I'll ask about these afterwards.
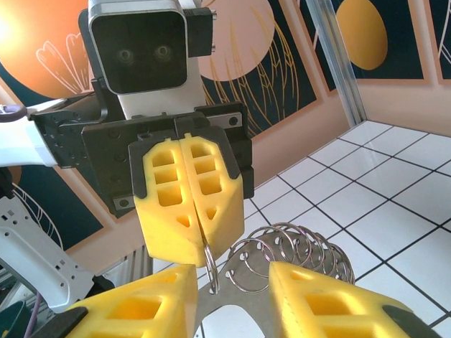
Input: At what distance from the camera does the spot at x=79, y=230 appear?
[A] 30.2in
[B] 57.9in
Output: [A] 30.2in
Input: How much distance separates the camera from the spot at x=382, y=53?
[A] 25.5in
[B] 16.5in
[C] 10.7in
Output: [A] 25.5in
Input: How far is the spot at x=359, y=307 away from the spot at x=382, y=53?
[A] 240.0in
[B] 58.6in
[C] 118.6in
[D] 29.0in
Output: [D] 29.0in
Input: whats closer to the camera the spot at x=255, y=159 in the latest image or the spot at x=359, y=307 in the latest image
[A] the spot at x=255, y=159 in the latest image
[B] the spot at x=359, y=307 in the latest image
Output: [B] the spot at x=359, y=307 in the latest image
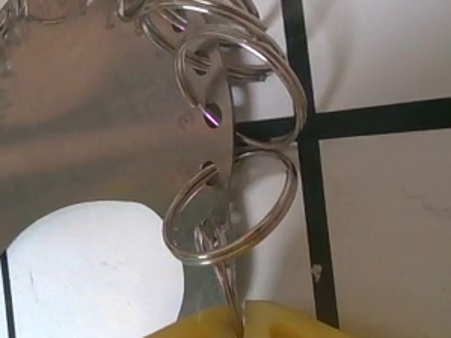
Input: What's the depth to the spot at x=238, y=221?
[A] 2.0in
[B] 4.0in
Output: [B] 4.0in
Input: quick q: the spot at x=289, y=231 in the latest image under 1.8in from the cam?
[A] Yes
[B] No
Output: [B] No
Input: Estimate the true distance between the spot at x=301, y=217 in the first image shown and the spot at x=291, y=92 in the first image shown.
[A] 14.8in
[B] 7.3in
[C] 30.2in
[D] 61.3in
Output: [A] 14.8in
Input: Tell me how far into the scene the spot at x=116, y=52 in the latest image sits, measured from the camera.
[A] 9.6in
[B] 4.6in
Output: [B] 4.6in
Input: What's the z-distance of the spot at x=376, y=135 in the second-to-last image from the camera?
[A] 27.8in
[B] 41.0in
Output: [A] 27.8in
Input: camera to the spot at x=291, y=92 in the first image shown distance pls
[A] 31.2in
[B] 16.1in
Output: [A] 31.2in
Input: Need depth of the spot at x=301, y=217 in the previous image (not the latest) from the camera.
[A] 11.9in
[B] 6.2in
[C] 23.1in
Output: [C] 23.1in
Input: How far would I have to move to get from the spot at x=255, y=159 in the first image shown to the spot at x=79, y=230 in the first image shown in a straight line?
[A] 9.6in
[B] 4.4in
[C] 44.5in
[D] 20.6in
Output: [D] 20.6in
